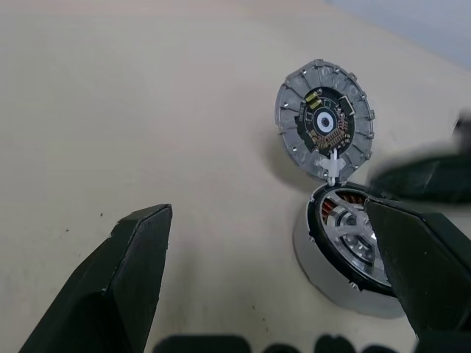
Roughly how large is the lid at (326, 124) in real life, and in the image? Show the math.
Physical size ≈ 8.3 cm
Endpoints: (296, 70), (353, 171)
Size in pixels = √((353 - 296)² + (171 - 70)²) = 116 px
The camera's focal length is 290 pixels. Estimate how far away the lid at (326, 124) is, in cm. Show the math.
Distance from the camera = focal length · physical size / size in pixels = 290 · 8.3 / 116 = 20.8 cm
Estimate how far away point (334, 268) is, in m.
0.157
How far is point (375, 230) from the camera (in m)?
0.096
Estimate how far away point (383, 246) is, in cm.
9.2
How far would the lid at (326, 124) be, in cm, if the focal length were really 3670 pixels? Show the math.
Distance from the camera = focal length · physical size / size in pixels = 3670 · 8.3 / 116 = 262.6 cm
